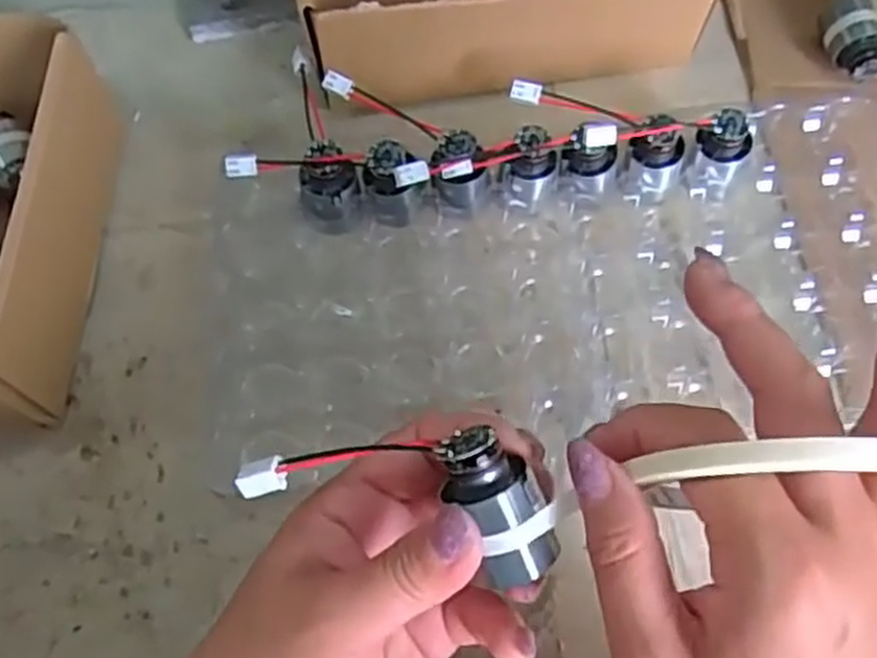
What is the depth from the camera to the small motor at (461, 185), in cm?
40.5
